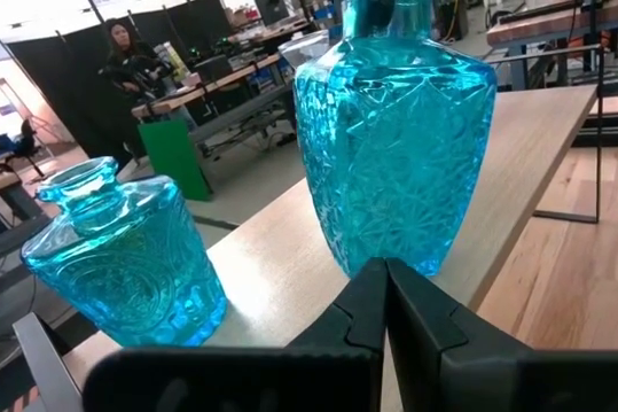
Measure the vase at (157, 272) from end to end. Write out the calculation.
Actual size: about 10.1 cm
Edges: (47, 180), (218, 323)
Size in pixels = sqrt((218 - 47)^2 + (323 - 180)^2) = 223 px
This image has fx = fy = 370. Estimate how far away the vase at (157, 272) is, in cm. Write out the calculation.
Depth = focal length * actual size / size in pixels = 370 * 10.1 / 223 = 16.8 cm
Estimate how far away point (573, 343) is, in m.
0.284
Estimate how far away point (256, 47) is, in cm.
364.2
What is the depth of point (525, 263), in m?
0.370
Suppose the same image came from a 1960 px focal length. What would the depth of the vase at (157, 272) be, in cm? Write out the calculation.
Depth = focal length * actual size / size in pixels = 1960 * 10.1 / 223 = 88.8 cm
